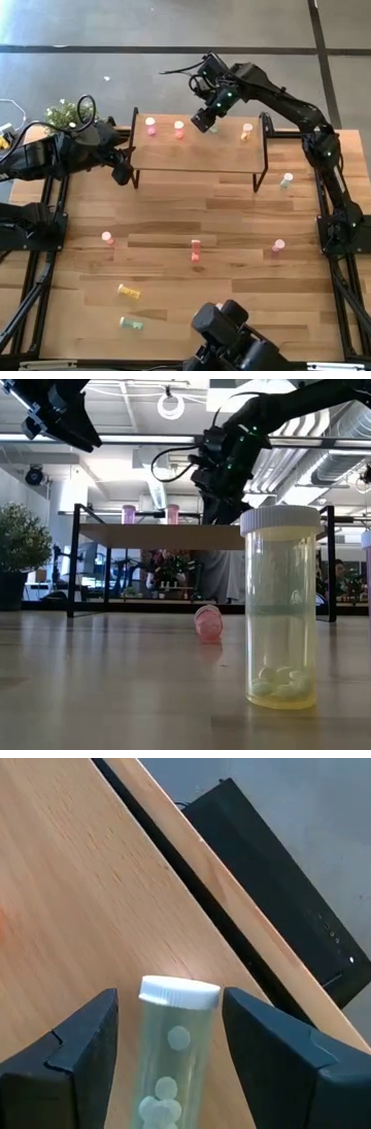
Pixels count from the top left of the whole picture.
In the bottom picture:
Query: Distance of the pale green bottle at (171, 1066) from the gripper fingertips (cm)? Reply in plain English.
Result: From the fingertips, the distance to the pale green bottle at (171, 1066) comes to 2.4 cm.
